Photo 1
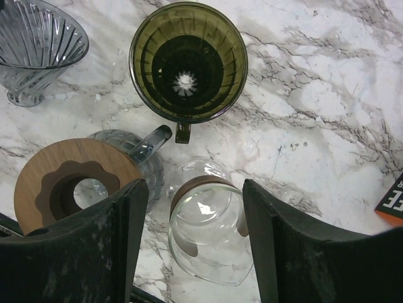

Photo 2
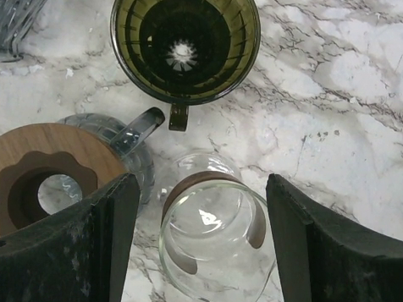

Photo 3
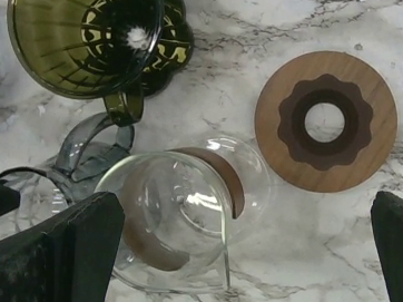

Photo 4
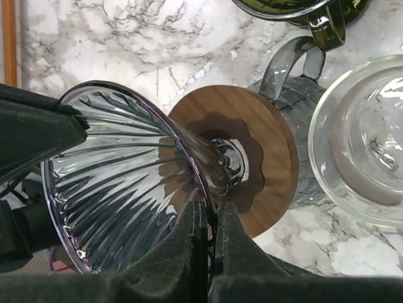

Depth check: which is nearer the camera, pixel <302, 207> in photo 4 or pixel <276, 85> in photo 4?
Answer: Pretty sure it's pixel <276, 85> in photo 4.
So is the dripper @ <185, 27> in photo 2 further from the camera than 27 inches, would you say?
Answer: no
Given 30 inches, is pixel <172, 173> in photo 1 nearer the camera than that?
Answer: yes
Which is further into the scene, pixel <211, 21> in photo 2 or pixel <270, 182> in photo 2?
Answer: It's pixel <211, 21> in photo 2.
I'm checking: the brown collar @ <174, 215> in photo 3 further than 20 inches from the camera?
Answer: no
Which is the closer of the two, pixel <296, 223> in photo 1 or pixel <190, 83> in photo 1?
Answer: Pixel <296, 223> in photo 1 is in front.
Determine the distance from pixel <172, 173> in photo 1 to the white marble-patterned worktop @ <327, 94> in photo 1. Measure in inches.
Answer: Somewhere around 8.9 inches.
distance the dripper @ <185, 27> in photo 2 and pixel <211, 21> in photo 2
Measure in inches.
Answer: The distance is about 1.1 inches.
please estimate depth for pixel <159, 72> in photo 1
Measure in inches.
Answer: Roughly 10.5 inches from the viewpoint.
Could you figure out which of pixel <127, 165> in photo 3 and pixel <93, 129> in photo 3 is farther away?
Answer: That would be pixel <93, 129> in photo 3.
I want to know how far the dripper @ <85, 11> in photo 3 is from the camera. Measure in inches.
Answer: About 13.2 inches.
